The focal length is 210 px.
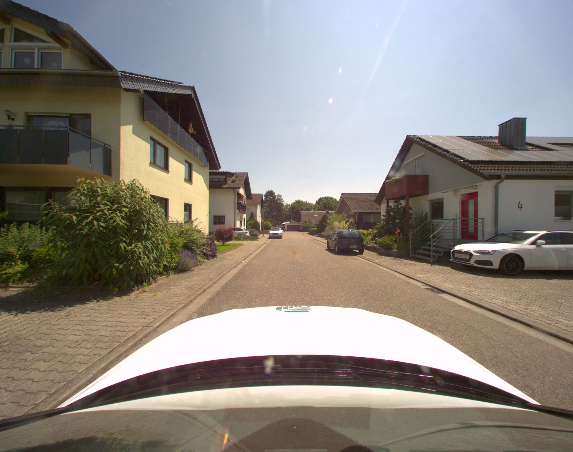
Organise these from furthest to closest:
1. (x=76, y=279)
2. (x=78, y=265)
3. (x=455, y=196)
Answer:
(x=455, y=196)
(x=76, y=279)
(x=78, y=265)

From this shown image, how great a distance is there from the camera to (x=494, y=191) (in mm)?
8913

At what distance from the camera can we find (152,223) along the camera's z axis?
5.45 meters

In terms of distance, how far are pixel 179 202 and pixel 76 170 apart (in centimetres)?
558

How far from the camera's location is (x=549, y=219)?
8.97m

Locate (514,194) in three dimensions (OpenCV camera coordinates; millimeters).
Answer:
(9360, -1261, 8955)

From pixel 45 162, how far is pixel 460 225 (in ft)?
53.7

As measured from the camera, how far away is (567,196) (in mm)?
9069

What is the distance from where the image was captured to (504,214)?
351 inches

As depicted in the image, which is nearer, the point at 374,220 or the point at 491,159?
the point at 491,159

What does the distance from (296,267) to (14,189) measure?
11170 mm

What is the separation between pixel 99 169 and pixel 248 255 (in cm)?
692

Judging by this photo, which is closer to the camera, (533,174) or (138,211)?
(138,211)

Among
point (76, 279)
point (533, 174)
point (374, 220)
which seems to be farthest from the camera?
point (374, 220)

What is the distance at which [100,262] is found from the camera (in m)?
4.54

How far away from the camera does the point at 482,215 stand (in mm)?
9199

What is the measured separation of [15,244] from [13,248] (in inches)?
10.3

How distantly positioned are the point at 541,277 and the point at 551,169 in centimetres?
594

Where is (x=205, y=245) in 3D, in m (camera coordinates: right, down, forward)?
(-3.78, 0.91, 9.56)

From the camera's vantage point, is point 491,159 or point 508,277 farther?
point 491,159

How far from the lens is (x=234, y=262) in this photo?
9050 millimetres

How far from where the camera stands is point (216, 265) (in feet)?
26.4

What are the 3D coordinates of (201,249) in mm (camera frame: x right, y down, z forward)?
(-3622, 1009, 8740)
